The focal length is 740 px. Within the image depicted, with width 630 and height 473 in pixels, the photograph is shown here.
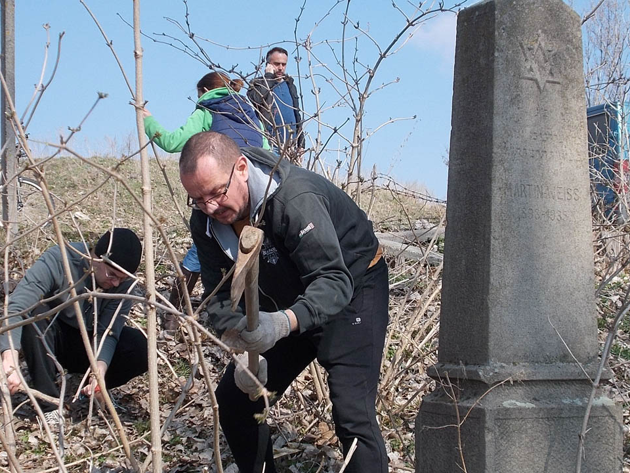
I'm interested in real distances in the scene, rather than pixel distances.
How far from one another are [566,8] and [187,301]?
1985mm

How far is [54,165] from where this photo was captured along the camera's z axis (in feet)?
36.0

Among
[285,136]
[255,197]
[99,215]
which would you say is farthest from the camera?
[99,215]

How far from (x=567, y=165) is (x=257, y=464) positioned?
1.79m

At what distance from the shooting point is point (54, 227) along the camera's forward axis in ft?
7.31

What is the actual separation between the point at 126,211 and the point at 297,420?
554 centimetres

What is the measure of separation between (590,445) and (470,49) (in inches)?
64.2

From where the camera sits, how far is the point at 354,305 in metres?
2.97

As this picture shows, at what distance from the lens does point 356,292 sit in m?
2.99

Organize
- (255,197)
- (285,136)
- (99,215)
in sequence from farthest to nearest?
(99,215) → (285,136) → (255,197)

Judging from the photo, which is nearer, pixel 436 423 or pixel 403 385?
pixel 436 423

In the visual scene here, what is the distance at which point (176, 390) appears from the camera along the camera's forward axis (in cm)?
473

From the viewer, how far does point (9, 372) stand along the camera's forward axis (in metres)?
3.59

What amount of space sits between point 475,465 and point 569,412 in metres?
0.41

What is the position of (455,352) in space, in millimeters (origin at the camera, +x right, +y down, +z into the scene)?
(563, 466, 2982)

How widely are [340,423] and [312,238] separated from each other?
29.5 inches

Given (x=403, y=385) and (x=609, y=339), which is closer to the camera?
(x=609, y=339)

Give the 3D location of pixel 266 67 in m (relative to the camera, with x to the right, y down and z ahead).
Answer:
(-0.36, -1.25, 5.47)

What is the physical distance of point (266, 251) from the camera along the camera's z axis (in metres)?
2.91

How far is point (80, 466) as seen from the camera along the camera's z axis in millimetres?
3817

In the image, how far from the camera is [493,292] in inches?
113

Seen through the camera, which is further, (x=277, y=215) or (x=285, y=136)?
(x=285, y=136)

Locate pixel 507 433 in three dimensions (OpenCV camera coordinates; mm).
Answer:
(730, 746, 2820)
